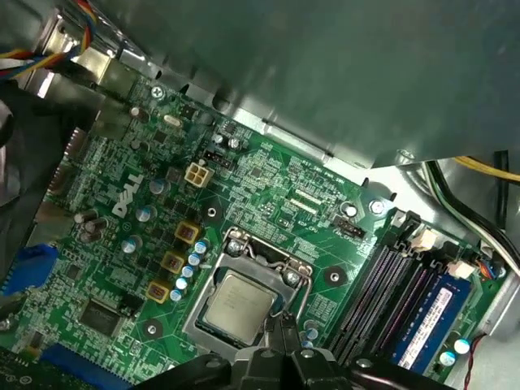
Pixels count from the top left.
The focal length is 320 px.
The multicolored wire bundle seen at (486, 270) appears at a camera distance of 0.157 meters.
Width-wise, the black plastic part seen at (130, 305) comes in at 0.012 meters.
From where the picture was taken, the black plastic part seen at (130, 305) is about 0.180 meters away.
